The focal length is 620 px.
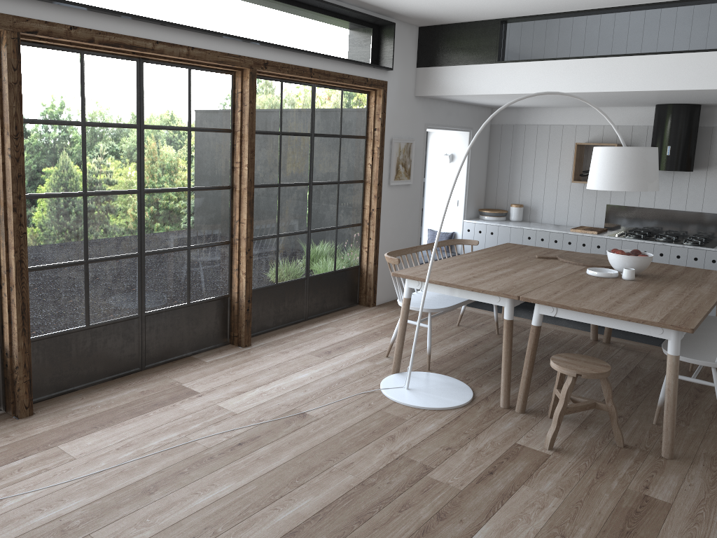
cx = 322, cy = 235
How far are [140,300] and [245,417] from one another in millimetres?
1179

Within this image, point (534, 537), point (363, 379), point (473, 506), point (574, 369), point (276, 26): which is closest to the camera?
point (534, 537)

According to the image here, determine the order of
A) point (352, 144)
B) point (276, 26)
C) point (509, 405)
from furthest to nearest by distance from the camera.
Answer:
point (352, 144)
point (276, 26)
point (509, 405)

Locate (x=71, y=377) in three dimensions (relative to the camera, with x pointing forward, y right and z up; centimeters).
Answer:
(396, -161, -91)

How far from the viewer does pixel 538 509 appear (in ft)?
9.38

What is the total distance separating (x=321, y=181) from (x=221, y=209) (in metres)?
1.22

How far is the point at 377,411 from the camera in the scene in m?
3.85

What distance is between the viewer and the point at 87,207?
3.90m

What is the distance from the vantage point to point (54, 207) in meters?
3.73

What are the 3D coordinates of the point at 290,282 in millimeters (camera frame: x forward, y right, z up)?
(5493, -288, -416)

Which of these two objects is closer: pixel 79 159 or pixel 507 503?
pixel 507 503

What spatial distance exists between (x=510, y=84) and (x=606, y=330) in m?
2.39

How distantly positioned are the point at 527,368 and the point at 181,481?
2173 millimetres

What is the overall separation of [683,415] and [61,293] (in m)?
4.00

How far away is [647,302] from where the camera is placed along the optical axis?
3.76 m

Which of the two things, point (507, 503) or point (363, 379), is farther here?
point (363, 379)

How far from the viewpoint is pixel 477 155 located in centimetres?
776

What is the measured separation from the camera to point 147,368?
441 cm

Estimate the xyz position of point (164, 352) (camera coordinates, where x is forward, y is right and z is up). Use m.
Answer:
(4.51, -1.15, -0.85)

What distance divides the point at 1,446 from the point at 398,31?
4840 millimetres

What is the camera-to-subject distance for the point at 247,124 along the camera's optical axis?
15.4 feet

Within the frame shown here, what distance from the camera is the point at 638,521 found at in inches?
110

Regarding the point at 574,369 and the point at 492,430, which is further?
the point at 492,430
